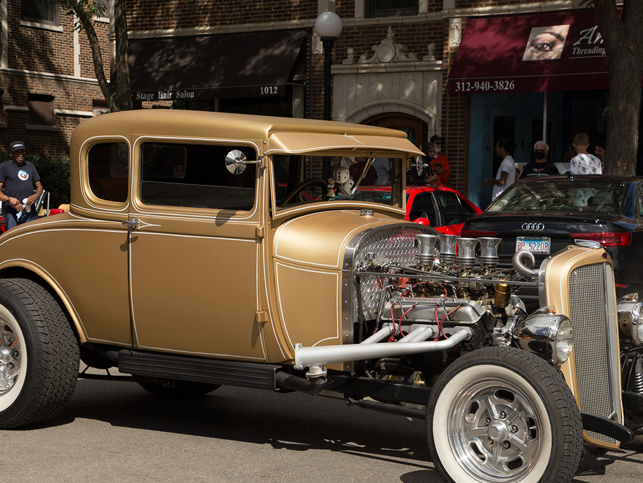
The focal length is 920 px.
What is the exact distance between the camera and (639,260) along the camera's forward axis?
32.1 ft

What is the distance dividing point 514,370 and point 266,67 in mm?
17104

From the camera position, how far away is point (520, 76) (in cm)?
1767

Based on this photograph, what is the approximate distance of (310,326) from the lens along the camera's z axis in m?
5.46

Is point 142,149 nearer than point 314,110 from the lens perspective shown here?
Yes

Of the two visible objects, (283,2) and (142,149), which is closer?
(142,149)

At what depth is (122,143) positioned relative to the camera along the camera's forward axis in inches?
238

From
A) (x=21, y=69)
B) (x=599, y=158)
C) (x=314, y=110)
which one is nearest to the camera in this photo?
(x=599, y=158)

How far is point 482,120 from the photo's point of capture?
62.7ft

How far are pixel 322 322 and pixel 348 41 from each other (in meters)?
15.8

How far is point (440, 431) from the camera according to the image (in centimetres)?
475

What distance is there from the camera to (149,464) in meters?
5.34

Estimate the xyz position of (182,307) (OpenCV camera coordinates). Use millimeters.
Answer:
(-862, 410, 5738)

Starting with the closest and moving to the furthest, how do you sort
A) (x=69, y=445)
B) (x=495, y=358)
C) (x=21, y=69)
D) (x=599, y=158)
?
(x=495, y=358) < (x=69, y=445) < (x=599, y=158) < (x=21, y=69)

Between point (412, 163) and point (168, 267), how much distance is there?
1.94 m

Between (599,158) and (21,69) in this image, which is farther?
(21,69)

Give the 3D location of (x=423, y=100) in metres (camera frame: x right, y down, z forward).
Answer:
(2.14, -2.98, 19.55)

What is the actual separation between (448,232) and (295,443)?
6.75m

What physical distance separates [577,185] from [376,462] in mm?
5926

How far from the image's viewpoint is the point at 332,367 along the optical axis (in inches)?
217

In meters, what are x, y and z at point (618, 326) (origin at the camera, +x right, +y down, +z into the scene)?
(1.74, 0.50, 5.39)

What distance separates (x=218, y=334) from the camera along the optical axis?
5.65 metres

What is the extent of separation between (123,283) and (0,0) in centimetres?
2450
